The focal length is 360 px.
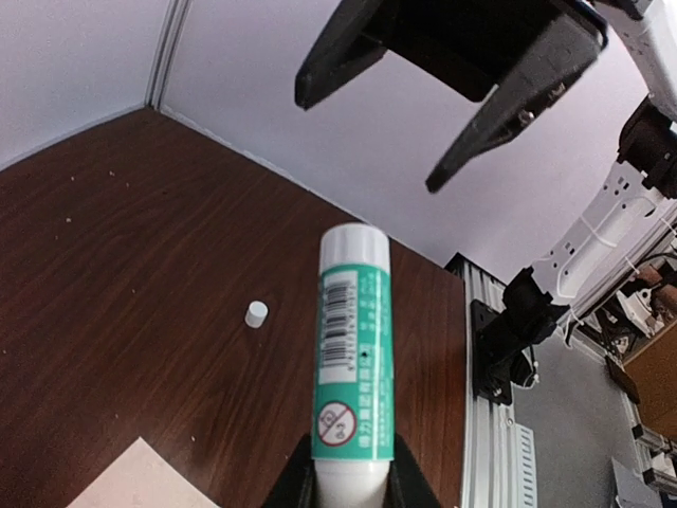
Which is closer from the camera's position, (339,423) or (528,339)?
(339,423)

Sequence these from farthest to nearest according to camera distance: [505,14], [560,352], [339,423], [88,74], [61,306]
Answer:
[560,352]
[88,74]
[61,306]
[505,14]
[339,423]

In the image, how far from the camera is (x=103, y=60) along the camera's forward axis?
0.434 metres

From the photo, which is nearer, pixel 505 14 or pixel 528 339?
pixel 505 14

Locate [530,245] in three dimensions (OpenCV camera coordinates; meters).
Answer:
(0.361, -0.039, 0.641)

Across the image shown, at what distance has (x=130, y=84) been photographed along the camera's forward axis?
1.760ft

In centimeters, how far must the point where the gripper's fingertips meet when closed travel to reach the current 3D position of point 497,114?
10.5

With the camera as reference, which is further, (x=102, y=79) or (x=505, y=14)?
(x=102, y=79)

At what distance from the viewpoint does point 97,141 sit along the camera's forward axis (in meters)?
0.445

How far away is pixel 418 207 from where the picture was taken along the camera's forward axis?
0.652 metres

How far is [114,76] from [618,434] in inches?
46.35

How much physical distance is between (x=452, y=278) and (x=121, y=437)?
1.825ft

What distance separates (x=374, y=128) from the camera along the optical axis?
1.926 ft

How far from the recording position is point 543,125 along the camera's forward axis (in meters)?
0.517

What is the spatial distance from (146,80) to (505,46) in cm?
72.1

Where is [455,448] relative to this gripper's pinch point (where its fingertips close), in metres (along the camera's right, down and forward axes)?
(0.123, 0.159, 0.269)

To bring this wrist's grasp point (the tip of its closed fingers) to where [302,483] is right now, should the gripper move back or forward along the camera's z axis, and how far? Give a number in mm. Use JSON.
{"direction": "back", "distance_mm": 26}

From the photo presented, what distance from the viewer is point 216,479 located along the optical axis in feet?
0.778

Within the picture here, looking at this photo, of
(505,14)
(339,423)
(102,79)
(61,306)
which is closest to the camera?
(339,423)

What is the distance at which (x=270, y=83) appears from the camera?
1.899 ft

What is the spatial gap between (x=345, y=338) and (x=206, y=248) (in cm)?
36.9

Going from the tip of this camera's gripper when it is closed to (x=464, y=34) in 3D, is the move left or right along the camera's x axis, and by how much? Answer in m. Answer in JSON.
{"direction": "right", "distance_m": 0.045}

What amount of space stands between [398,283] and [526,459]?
0.320 metres

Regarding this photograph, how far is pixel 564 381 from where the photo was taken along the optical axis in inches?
21.83

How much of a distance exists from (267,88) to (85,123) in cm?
34.0

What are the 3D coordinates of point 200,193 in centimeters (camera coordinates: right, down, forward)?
(-21.1, -10.2, 47.4)

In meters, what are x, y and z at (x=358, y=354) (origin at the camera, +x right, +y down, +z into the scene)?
(0.002, 0.021, 0.081)
